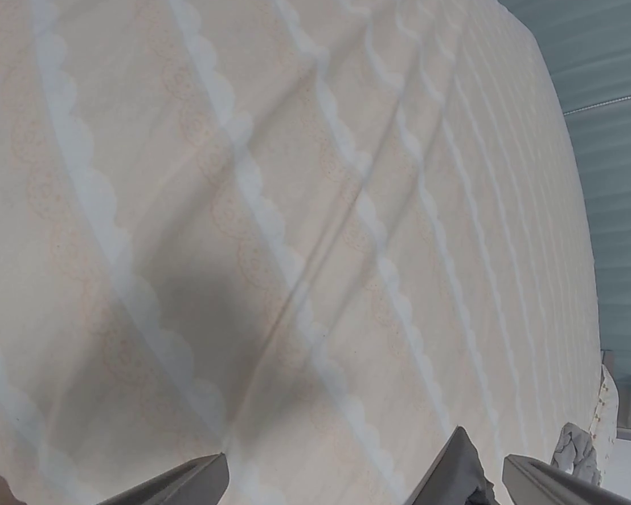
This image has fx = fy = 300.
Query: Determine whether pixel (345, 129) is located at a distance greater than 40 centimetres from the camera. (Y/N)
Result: N
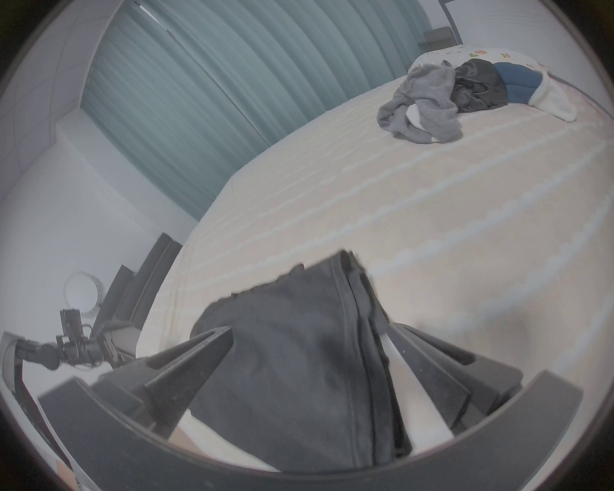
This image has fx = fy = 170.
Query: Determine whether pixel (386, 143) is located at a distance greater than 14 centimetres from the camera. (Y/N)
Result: Y
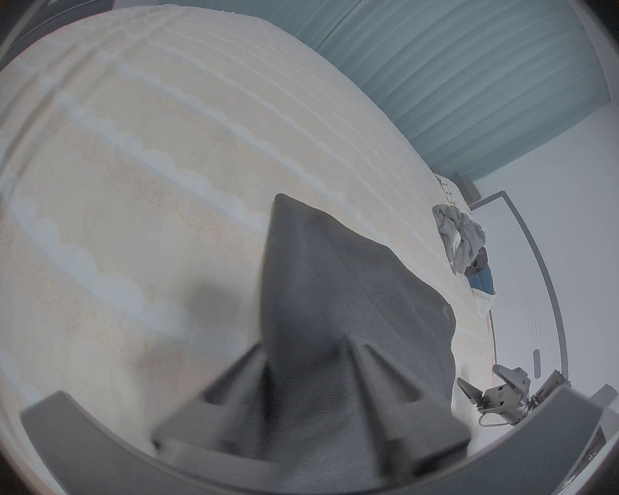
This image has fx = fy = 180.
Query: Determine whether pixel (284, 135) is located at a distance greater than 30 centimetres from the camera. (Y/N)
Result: N
